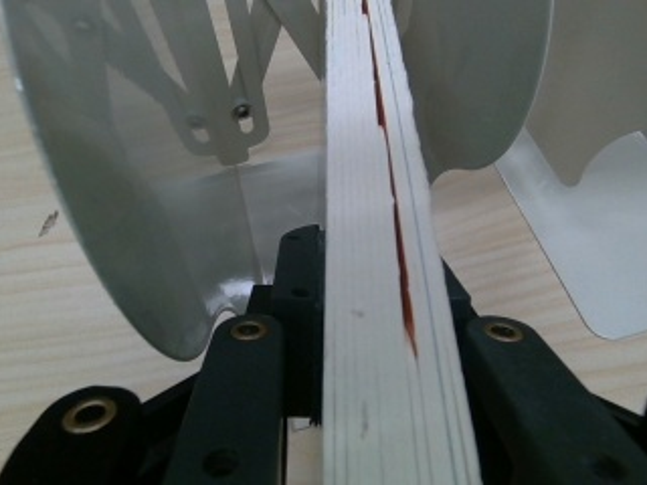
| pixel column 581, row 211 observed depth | 0.220 m. |
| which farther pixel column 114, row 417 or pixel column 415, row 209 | Pixel column 415, row 209. |
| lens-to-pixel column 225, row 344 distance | 0.072 m. |
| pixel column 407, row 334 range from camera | 0.069 m. |
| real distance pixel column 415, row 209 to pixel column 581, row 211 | 0.176 m. |
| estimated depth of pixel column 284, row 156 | 0.241 m. |
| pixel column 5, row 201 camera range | 0.234 m. |
